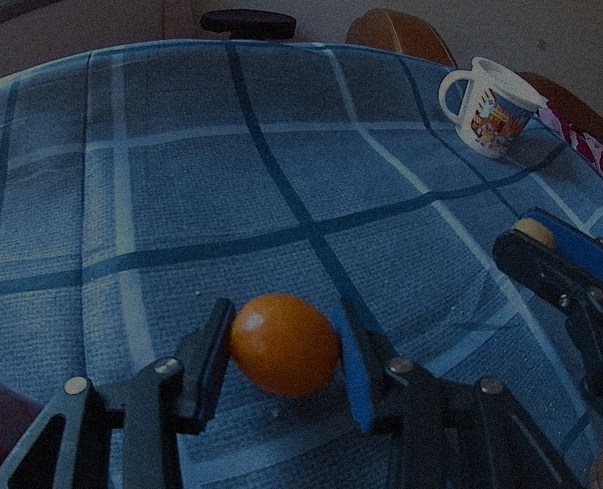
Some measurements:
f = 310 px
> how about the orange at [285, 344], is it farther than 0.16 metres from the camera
no
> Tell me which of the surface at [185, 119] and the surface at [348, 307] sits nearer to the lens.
the surface at [348, 307]
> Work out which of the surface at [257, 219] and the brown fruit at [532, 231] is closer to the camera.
the brown fruit at [532, 231]
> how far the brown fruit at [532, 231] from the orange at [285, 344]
roughly 0.108 metres
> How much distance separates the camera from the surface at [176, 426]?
roughly 0.065 metres
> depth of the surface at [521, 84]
roughly 0.270 metres
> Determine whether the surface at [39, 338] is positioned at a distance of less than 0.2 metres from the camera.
yes
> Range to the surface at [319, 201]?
roughly 0.199 metres
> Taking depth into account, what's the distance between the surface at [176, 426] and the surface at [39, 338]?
roughly 0.100 metres
